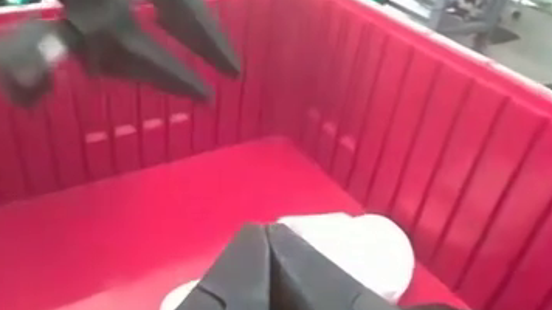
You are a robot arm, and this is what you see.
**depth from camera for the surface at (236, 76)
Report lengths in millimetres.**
335 millimetres or so.

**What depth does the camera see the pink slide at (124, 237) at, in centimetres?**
It's about 49.5 centimetres away.

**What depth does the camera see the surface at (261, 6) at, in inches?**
About 21.9 inches.

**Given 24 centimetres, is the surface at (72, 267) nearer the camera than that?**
no

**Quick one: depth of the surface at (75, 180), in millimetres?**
536 millimetres from the camera.

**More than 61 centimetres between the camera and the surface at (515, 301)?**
no

